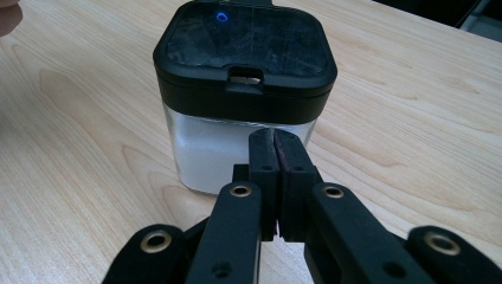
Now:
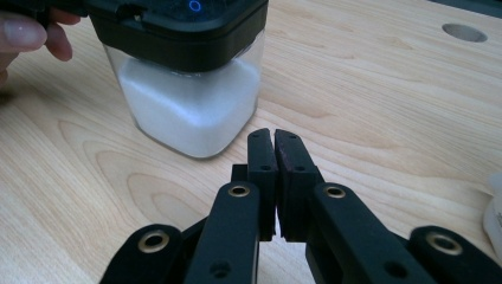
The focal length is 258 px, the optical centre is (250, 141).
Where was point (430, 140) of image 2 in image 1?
out of view
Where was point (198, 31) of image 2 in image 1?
moved
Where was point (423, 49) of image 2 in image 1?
[490, 94]
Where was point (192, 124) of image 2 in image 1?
hidden
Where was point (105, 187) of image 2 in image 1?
hidden
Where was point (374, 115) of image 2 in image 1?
[447, 169]
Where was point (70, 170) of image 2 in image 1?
[137, 205]
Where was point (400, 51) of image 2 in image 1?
[465, 95]
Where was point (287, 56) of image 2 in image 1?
[347, 91]
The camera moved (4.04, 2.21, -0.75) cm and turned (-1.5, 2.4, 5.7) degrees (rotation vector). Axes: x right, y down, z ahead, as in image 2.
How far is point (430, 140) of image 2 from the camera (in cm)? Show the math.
Same point in image 1: out of view, so can't triangulate
Depth ≈ 18.7 cm
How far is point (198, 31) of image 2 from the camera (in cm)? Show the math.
Same point in image 1: it moved, so can't triangulate
Depth ≈ 10.4 cm
